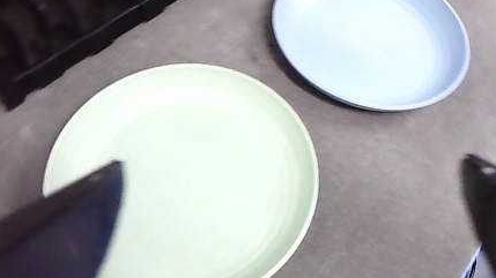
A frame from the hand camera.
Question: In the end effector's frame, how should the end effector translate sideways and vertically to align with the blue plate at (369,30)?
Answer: It's 79 millimeters to the right and 84 millimeters down in the gripper's frame.

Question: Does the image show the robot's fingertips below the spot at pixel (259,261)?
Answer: No.

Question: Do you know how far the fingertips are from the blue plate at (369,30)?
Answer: 434 millimeters in a straight line.

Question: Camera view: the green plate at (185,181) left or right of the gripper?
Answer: Left, no doubt.

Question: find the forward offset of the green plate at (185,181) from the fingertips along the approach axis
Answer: Roughly 241 millimeters ahead of the tips.

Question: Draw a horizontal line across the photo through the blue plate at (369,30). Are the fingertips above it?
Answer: No.

